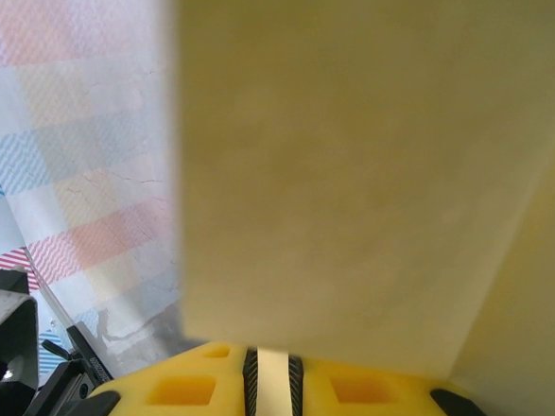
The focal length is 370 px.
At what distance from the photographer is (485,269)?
5.2 cm

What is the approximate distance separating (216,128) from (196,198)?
0.014 metres

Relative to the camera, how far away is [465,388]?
6.3 cm

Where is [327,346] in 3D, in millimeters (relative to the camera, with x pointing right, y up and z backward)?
(9, -26, -70)

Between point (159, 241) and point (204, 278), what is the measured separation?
0.072m

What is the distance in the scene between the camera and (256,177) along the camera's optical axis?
63 mm

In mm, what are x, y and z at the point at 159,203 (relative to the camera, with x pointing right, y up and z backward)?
(-40, 1, -126)

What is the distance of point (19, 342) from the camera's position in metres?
0.099

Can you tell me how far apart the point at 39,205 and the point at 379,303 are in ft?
1.072

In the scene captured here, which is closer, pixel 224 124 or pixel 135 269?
pixel 224 124

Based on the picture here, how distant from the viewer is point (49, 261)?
0.385m

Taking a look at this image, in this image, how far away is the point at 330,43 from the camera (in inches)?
2.04

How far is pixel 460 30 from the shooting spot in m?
0.043

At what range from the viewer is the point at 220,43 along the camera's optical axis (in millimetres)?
57

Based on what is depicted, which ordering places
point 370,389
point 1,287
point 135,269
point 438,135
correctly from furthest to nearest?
point 135,269 → point 1,287 → point 370,389 → point 438,135

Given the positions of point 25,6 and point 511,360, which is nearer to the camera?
point 511,360

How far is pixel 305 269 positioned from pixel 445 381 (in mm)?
31

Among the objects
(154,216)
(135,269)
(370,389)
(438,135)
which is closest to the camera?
(438,135)

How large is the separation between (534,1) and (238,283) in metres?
0.059

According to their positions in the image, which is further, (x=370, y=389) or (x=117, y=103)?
(x=117, y=103)

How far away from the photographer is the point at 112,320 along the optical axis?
0.849ft

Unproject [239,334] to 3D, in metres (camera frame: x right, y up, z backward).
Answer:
(-0.008, -0.025, -0.074)
